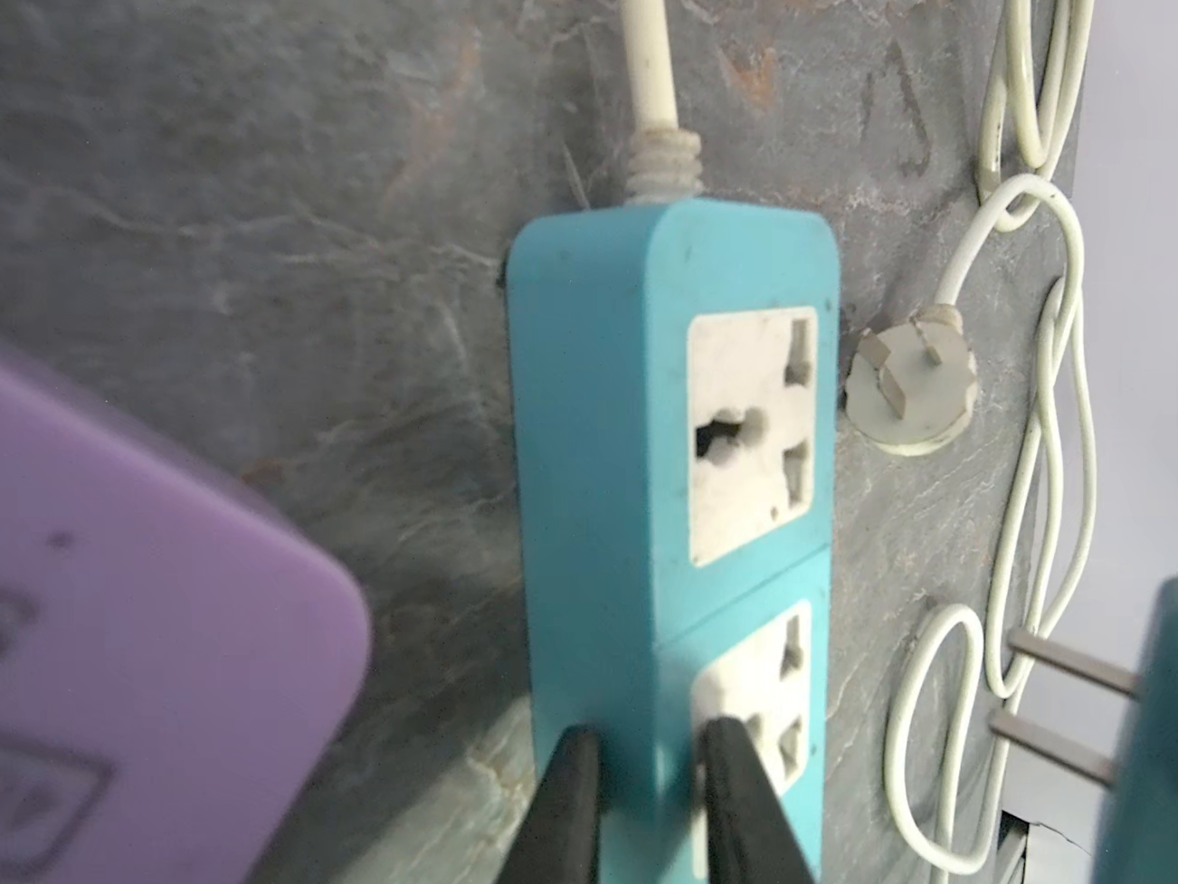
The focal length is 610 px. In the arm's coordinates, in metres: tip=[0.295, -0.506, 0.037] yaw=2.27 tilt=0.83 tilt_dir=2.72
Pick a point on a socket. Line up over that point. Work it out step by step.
Socket: at (764, 705)
Spot straight below the gripper: (632, 765)
Gap right in the image: about 0.022 m
Gap up in the image: about 0.003 m
Image right, in the arm's axes = (cos(yaw), sin(yaw)) = (cos(2.27), sin(2.27)) = (-0.644, 0.765)
Image up, in the arm's axes = (-sin(yaw), cos(yaw)) = (-0.765, -0.644)
Move = gap right * image right + gap up * image up = 0.022 * (-0.644, 0.765) + 0.003 * (-0.765, -0.644) = (-0.016, 0.015) m
Goal = tip + move = (0.295, -0.506) + (-0.016, 0.015) = (0.279, -0.491) m
Distance to move = sqrt((-0.016)^2 + 0.015^2) = 0.022 m
Lined up to begin with (within 0.02 m)? 0.022 >= 0.02, so no
